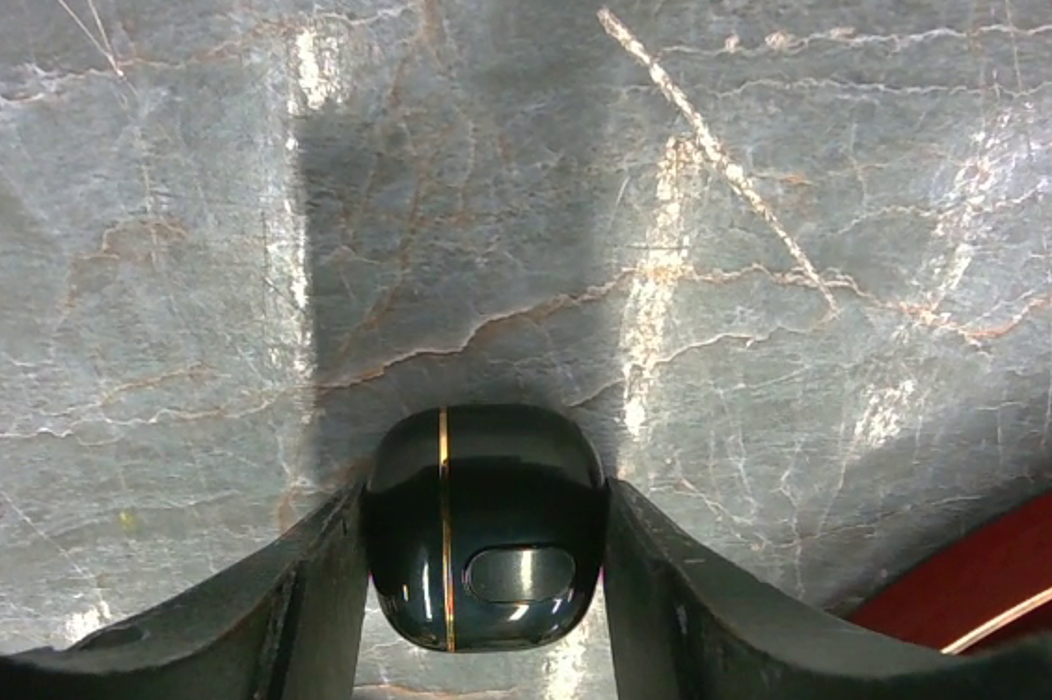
the closed glossy black charging case broader than 22 mm
yes
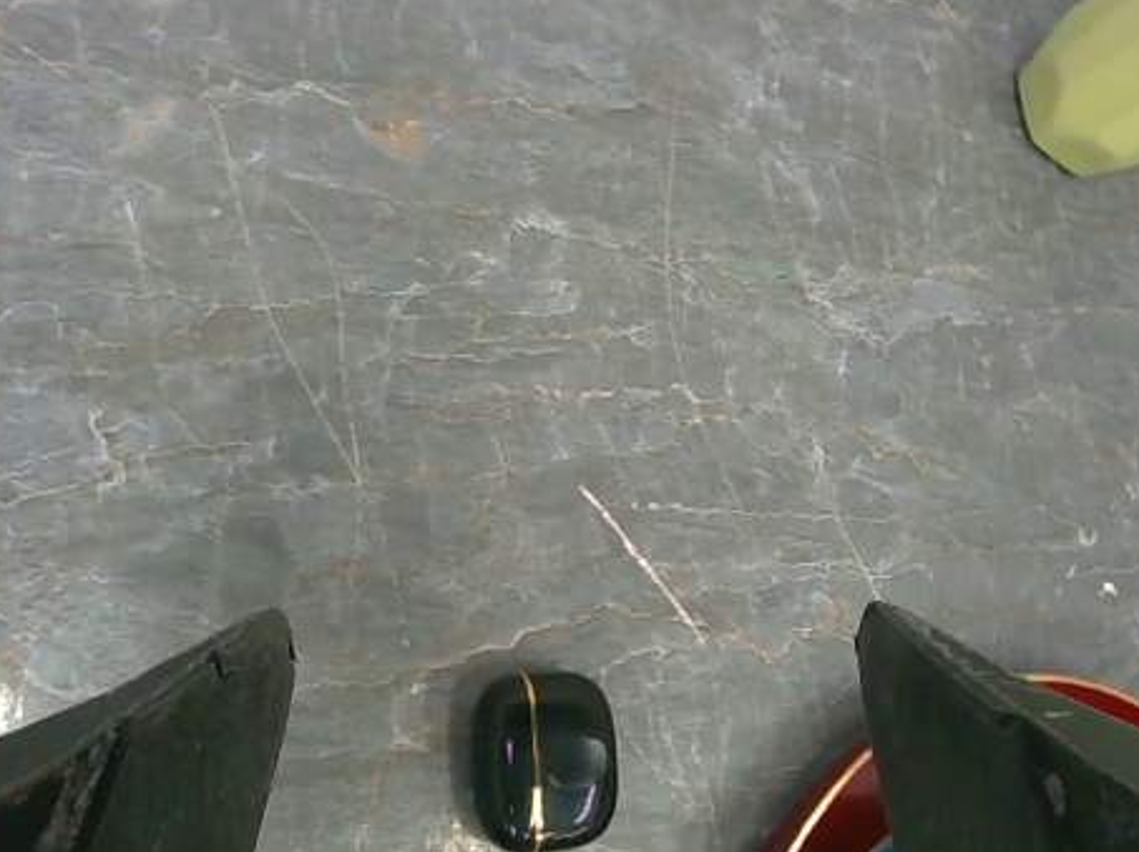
the closed case broader than 90 mm
no
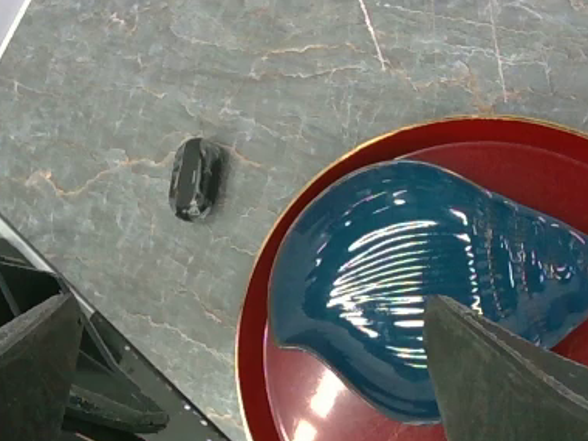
the earbud broader than 17 mm
yes
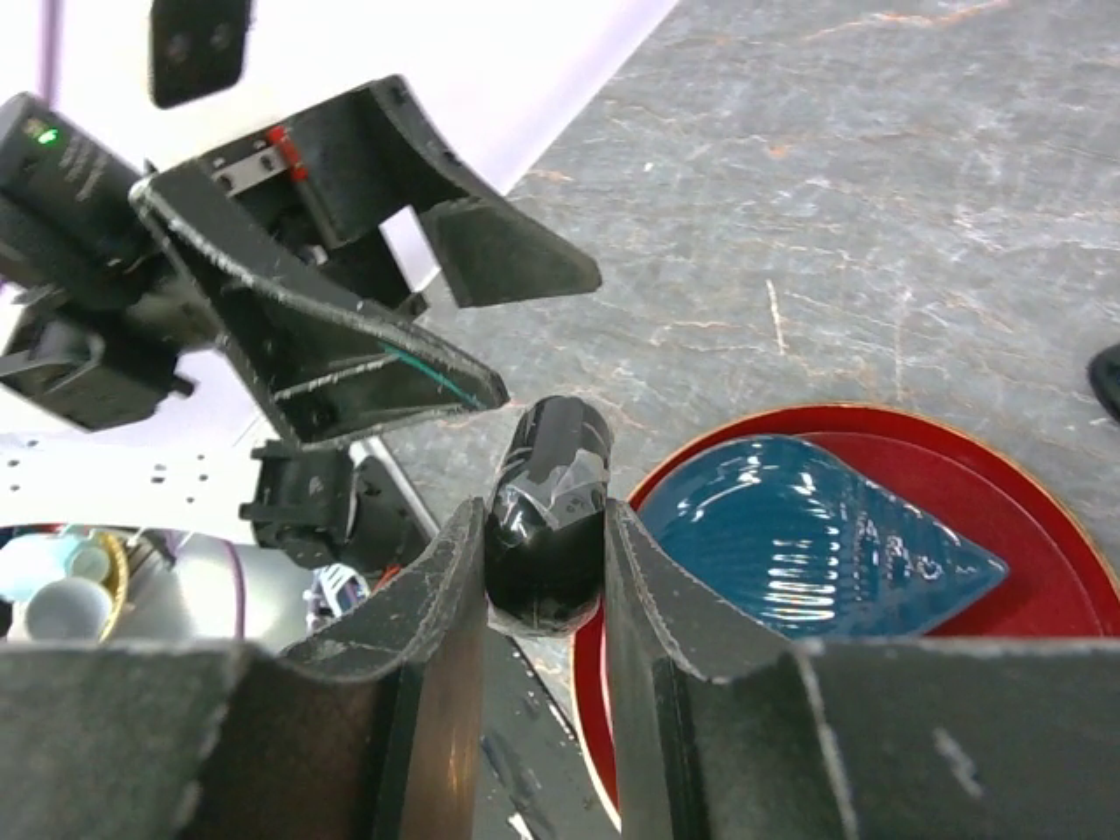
the black case broader than 60 mm
no
